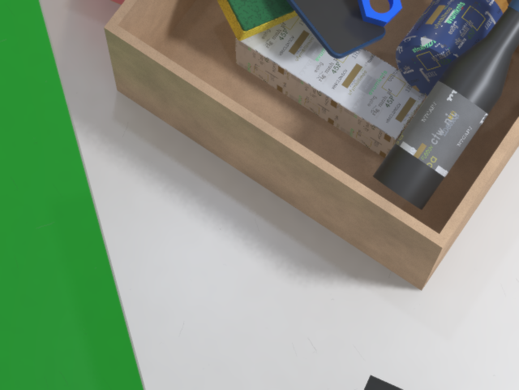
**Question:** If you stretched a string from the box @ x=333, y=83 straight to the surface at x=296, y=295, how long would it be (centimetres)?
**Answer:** It comes to 23 cm.

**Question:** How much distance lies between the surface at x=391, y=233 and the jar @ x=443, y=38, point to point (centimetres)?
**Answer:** About 21 cm.

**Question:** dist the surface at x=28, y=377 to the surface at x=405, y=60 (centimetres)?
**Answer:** Around 106 cm.

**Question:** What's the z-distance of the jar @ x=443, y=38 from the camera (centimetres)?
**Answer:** I'd say 150 cm.

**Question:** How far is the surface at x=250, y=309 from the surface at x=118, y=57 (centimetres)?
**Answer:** About 30 cm apart.

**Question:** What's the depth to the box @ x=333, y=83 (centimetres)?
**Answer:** Depth: 157 cm.

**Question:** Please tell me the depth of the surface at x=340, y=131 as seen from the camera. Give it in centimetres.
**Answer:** Maybe 163 cm.

